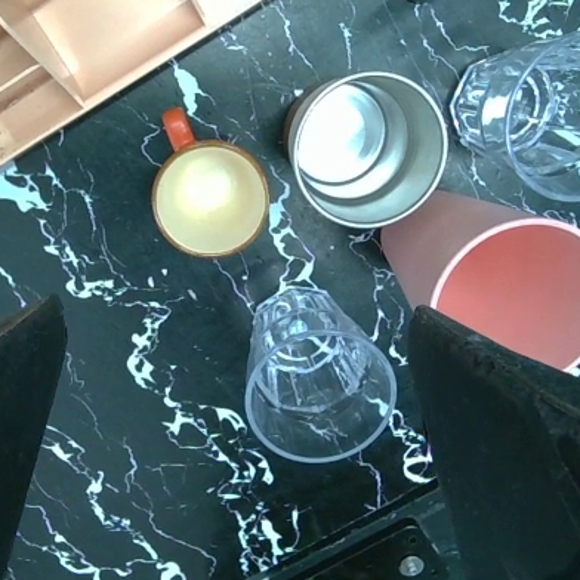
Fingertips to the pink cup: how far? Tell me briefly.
approx 23.6 centimeters

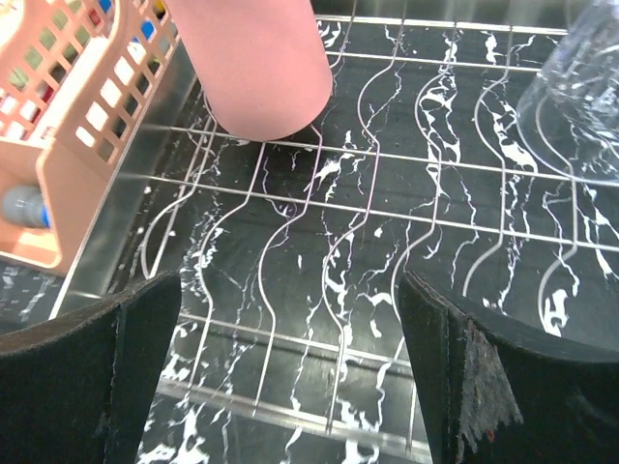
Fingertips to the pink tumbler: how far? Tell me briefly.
approx 12.4 centimeters

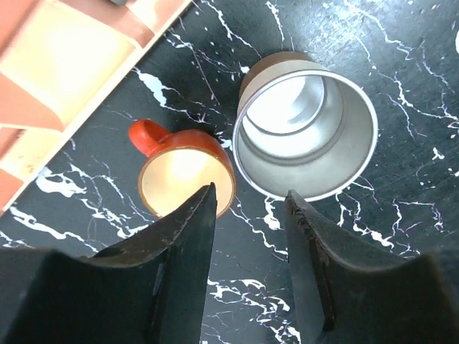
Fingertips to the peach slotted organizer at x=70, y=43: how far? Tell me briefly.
approx 14.4 centimeters

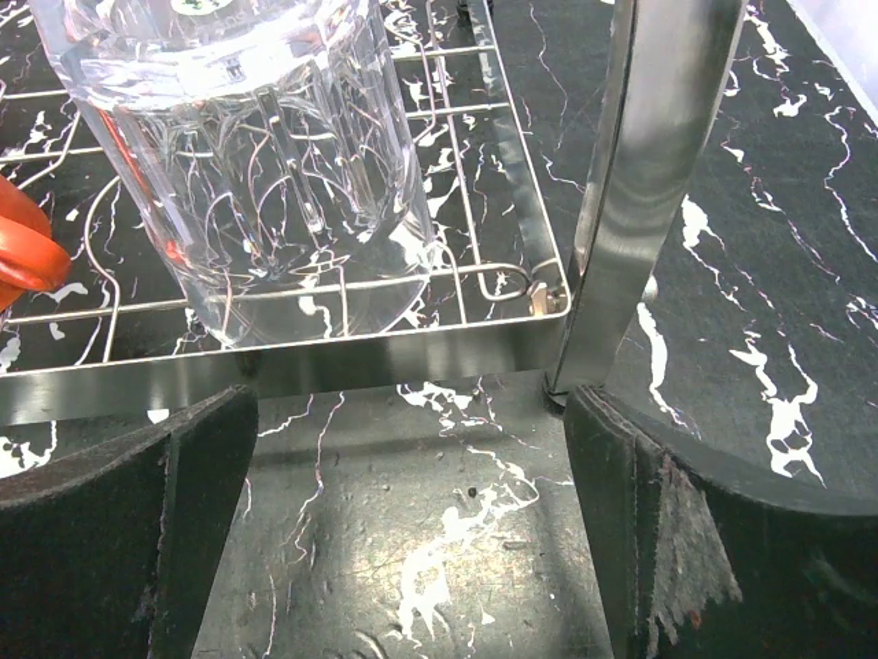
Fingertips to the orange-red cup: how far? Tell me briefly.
approx 12.2 centimeters

